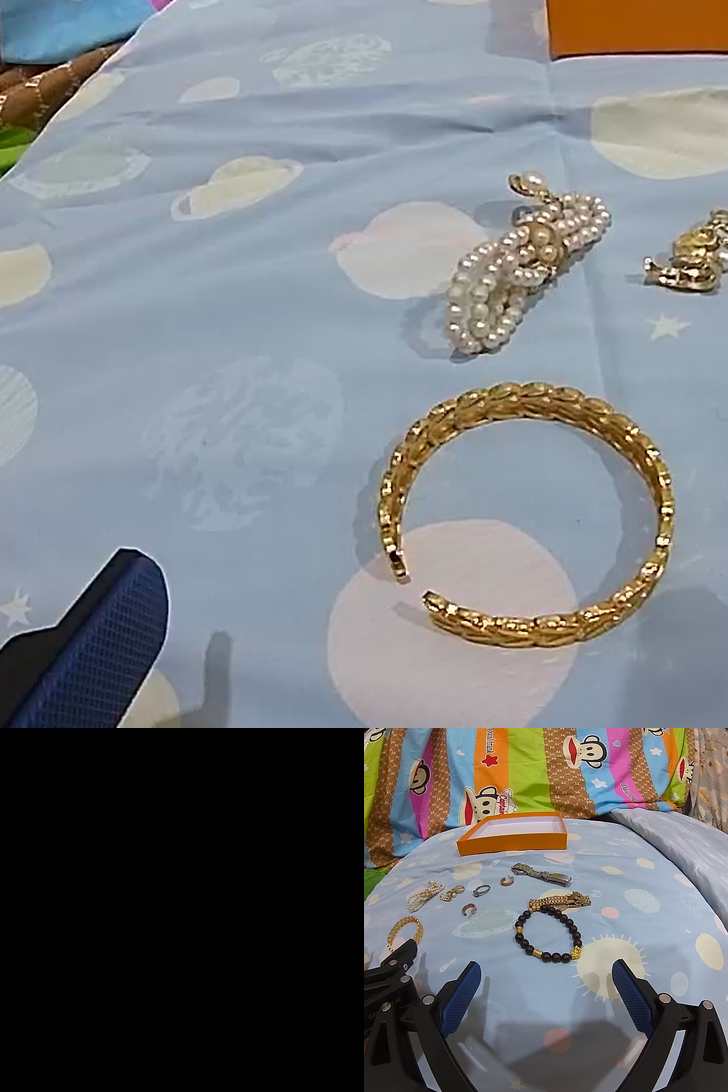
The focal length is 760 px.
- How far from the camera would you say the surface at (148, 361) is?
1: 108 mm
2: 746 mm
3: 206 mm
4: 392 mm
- 3
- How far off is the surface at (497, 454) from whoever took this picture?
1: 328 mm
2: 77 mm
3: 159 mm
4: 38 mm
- 3
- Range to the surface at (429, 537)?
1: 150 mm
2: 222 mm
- 1
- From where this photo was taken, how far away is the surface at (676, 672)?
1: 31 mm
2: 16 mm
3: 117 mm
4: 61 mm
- 3
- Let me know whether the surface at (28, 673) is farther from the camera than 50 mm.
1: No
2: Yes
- 2
